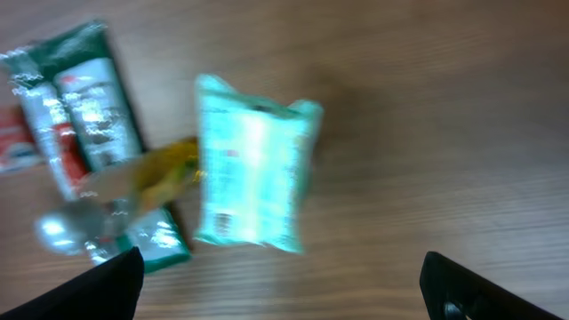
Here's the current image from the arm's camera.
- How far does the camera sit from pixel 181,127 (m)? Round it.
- 0.32 m
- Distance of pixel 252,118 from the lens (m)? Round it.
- 0.18 m
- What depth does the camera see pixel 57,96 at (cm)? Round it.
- 32 cm
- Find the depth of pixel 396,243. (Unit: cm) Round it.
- 31 cm
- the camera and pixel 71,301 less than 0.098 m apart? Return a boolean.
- true
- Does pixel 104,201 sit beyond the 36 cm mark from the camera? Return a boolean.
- false
